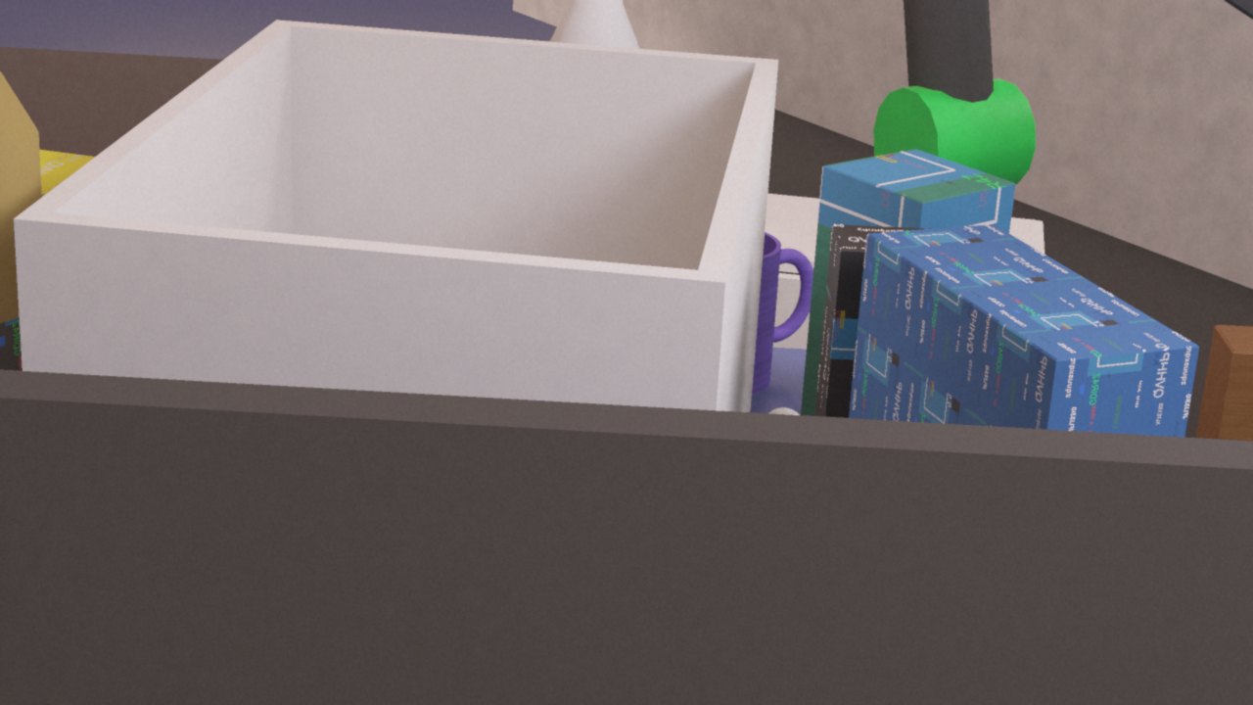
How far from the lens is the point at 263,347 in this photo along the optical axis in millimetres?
887

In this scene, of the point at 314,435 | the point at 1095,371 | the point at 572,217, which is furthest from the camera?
the point at 572,217

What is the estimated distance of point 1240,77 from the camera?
4263mm

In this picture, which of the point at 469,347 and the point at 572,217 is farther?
the point at 572,217

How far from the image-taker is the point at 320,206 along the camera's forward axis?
50.24 inches

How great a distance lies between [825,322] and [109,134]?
13.613ft

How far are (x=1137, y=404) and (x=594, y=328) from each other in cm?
22.3

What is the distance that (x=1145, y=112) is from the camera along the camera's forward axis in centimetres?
448.1

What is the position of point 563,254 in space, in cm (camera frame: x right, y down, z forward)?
(-3.8, -6.0, 126.8)

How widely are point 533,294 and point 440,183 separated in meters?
0.412

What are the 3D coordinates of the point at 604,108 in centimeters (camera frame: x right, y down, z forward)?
(-1.3, -14.4, 123.3)

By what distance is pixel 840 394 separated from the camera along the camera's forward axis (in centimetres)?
102.9

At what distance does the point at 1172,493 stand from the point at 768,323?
73.8 cm

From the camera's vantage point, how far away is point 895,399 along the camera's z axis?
0.954 metres

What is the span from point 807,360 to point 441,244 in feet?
0.845

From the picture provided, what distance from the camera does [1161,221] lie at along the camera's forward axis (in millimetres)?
4497

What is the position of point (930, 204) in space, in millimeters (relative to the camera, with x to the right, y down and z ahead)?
(153, -75, 1058)

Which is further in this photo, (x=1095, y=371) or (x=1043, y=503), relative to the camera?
(x=1095, y=371)

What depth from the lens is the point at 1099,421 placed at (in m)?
0.845

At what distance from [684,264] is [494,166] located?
0.128 m

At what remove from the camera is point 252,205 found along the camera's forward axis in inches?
46.89

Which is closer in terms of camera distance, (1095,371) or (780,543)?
(780,543)

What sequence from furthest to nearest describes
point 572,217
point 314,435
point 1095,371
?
point 572,217 → point 1095,371 → point 314,435
